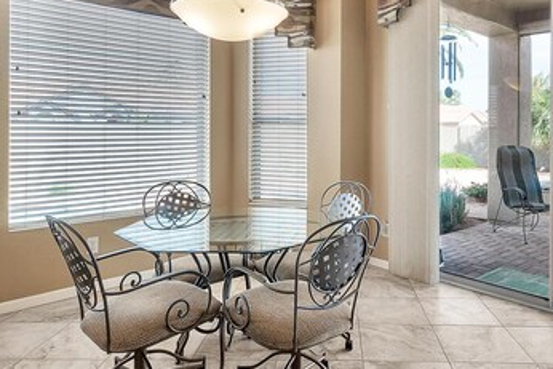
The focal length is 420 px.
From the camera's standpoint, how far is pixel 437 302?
317 centimetres

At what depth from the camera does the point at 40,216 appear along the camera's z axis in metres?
3.45

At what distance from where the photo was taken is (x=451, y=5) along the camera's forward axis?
332 centimetres

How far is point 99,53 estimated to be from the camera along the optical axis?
139 inches

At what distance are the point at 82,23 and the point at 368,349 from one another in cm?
319

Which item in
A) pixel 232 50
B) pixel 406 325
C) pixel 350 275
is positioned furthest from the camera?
pixel 232 50

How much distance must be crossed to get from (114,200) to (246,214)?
4.65 ft

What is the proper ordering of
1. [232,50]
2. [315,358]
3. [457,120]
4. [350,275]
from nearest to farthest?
[350,275] < [315,358] < [457,120] < [232,50]

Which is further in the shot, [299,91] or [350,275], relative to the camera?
[299,91]

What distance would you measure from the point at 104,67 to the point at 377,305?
2868mm

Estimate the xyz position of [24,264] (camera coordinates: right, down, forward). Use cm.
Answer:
(-175, 53, 336)

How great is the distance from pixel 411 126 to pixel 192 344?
89.7 inches

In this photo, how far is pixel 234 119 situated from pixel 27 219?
1856mm

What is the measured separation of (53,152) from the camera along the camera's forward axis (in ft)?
11.3

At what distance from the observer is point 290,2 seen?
145 inches

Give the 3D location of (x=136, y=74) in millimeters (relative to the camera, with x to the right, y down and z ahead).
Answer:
(-1179, -975, 3729)

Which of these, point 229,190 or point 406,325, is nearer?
point 406,325

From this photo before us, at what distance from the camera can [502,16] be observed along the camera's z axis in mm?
3038

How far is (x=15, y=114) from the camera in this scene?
128 inches

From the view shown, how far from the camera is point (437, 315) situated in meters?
2.96

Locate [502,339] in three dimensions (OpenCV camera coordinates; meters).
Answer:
(1.42, 0.96, 2.60)

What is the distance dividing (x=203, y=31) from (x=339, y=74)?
6.07 ft

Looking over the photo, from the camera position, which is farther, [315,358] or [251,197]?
[251,197]
